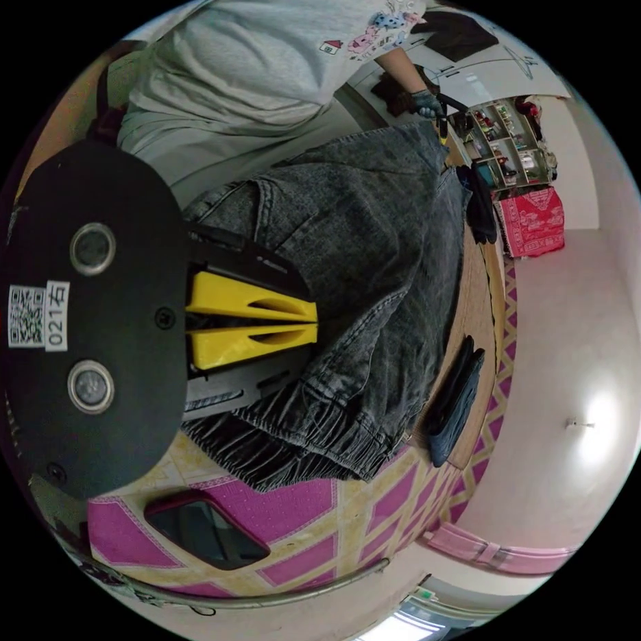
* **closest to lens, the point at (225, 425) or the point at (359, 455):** The point at (225, 425).
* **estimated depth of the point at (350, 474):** 23.5 centimeters.
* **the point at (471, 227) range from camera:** 69.8 centimeters.
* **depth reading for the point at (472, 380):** 47.3 centimeters.
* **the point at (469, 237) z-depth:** 67.4 centimeters.
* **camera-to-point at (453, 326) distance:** 48.5 centimeters.
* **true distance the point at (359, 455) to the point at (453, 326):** 45.3 centimeters.
